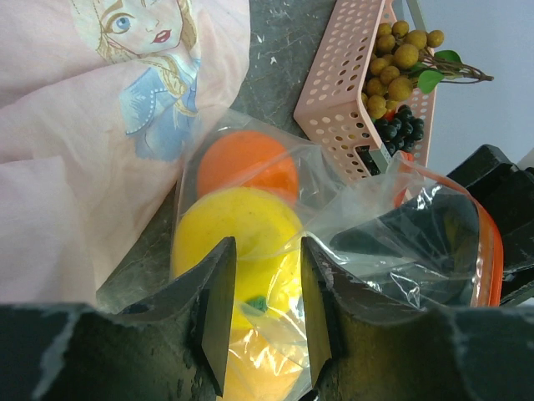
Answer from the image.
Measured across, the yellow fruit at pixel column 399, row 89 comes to 27 millimetres.
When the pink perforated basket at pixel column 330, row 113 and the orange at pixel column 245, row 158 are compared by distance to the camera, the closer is the orange.
